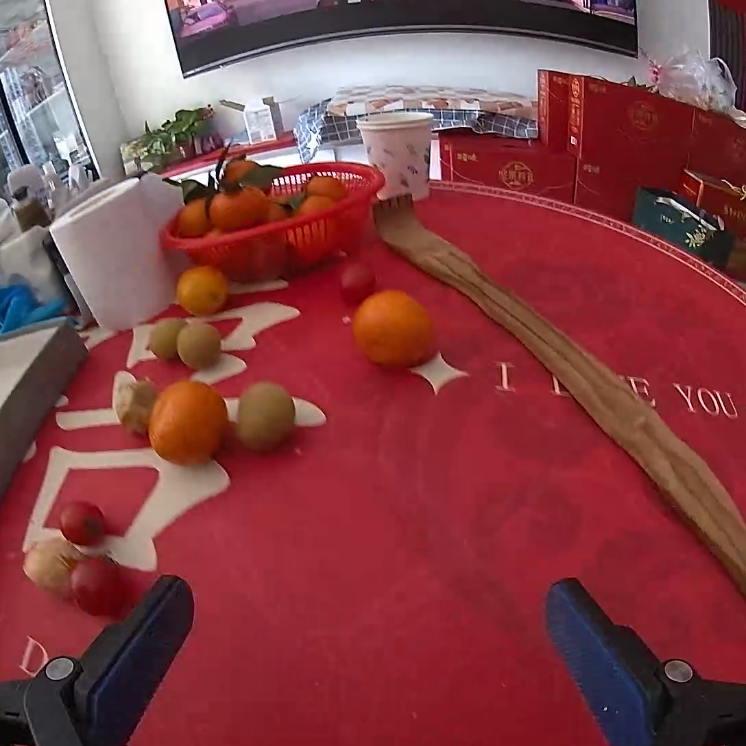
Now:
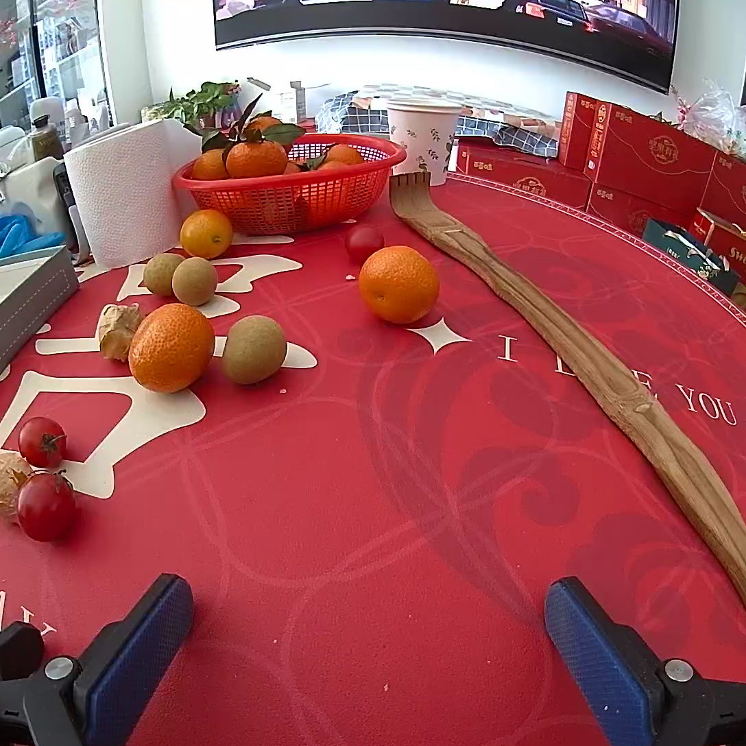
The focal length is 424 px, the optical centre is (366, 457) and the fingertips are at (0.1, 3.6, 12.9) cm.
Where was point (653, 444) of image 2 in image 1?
[650, 459]
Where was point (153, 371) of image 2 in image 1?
[174, 449]
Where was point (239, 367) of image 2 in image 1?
[254, 438]
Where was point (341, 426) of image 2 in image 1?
[354, 479]
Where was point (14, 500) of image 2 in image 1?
[67, 582]
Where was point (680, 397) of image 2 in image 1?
[678, 398]
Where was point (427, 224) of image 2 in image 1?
[415, 249]
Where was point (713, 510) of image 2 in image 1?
[712, 516]
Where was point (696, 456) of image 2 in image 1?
[694, 463]
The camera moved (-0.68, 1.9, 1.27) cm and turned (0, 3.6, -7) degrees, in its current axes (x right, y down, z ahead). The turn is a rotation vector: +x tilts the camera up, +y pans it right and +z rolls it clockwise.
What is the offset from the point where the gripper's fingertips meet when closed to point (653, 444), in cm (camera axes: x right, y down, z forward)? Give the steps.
In image 1: (650, 459)
Lens distortion: too large to triangulate
Estimated depth: about 13.7 cm
Right of the camera: about 11.1 cm
Down from the camera: about -0.5 cm
Offset = (right, down, depth) - fingertips = (11.1, -0.5, 13.7) - (0.1, 3.6, 12.9) = (11.0, -4.1, 0.8) cm
Between the fingers? no
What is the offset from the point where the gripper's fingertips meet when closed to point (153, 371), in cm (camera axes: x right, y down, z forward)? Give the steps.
In image 1: (174, 449)
Lens distortion: too large to triangulate
Estimated depth: about 14.3 cm
Right of the camera: about -8.0 cm
Down from the camera: about -3.2 cm
Offset = (right, down, depth) - fingertips = (-8.0, -3.2, 14.3) - (0.1, 3.6, 12.9) = (-8.1, -6.8, 1.4) cm
Between the fingers? no
